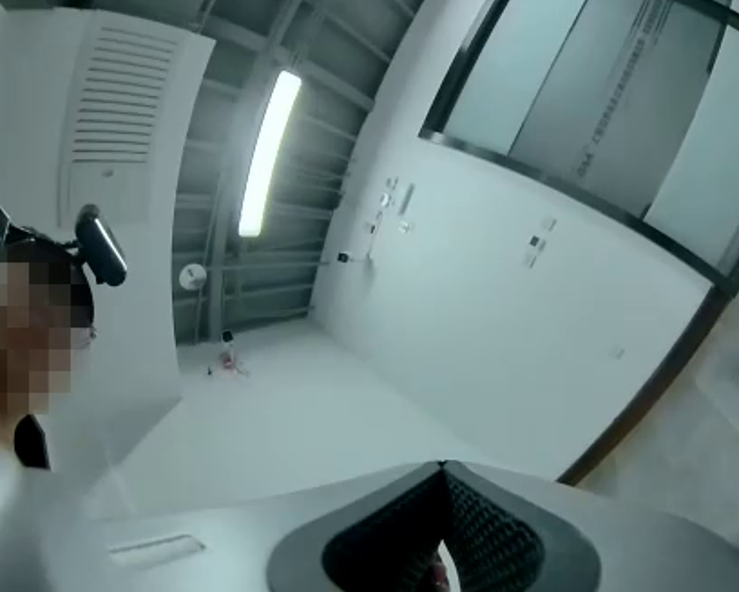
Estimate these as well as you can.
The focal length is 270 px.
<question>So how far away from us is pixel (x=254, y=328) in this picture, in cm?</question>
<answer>I'd estimate 291.0 centimeters.</answer>
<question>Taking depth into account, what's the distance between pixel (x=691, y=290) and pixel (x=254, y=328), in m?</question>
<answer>About 3.714 meters, straight-line.</answer>
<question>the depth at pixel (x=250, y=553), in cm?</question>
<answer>Estimated at 4.9 centimeters.</answer>
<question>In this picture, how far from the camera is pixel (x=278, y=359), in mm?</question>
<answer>Roughly 2596 millimeters.</answer>
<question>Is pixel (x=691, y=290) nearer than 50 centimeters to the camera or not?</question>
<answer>No</answer>
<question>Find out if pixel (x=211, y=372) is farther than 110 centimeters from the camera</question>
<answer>Yes</answer>
